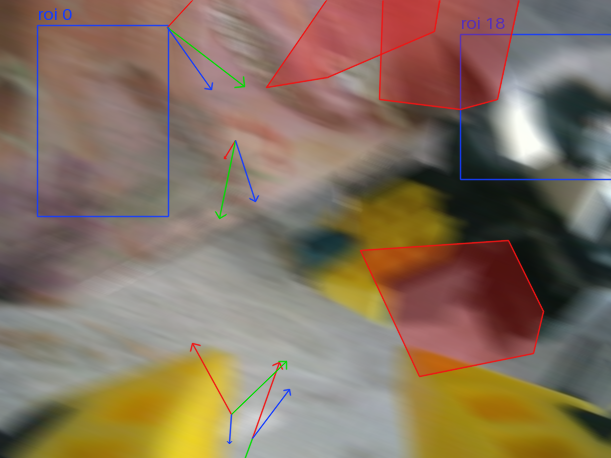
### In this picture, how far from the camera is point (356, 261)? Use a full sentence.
The scene depth at point (356, 261) is 16.3 cm.

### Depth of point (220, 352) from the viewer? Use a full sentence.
The distance from the camera to point (220, 352) is 8.7 cm.

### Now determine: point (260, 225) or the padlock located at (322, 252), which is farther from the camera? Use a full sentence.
Ranking point (260, 225) and the padlock located at (322, 252) by depth, the farther comes out as point (260, 225).

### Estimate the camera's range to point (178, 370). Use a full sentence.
Measured from the camera, point (178, 370) is 7.8 cm away.

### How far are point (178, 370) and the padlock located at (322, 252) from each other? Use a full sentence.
Measured point to point, point (178, 370) and the padlock located at (322, 252) are 9.2 cm apart.

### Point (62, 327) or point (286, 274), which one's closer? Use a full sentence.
Between point (286, 274) and point (62, 327), the one more in the foreground is point (62, 327).

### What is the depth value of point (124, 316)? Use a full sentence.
Point (124, 316) sits 14.5 cm from the camera.

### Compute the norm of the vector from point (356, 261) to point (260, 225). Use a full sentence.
The real-world distance between point (356, 261) and point (260, 225) is approximately 5.8 cm.

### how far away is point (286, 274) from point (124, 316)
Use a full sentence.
The Euclidean distance from point (124, 316) to point (286, 274) measures 8.4 cm.

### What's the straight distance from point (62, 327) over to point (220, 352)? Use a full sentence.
distance from point (62, 327) to point (220, 352) is roughly 8.0 cm

